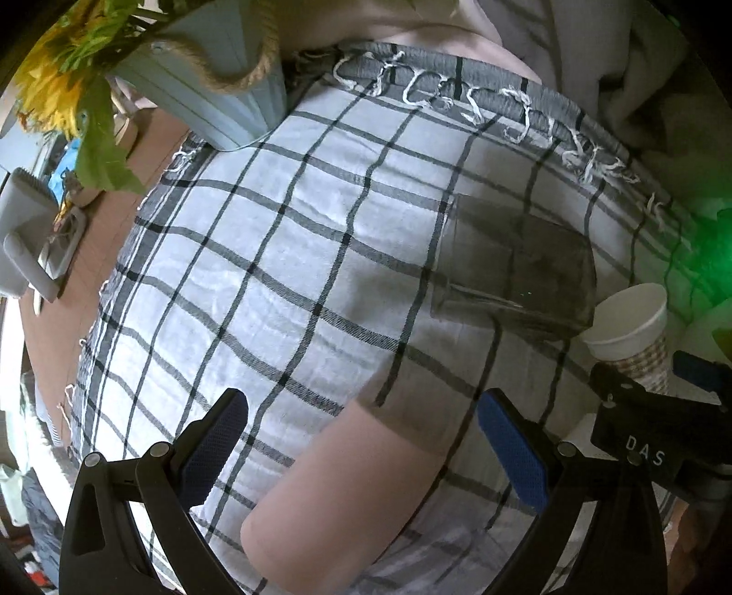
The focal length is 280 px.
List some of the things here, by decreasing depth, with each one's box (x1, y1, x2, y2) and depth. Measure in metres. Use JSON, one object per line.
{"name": "transparent gray plastic container", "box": [431, 195, 596, 341], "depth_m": 0.128}
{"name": "pink cylinder", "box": [241, 400, 445, 595], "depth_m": 0.102}

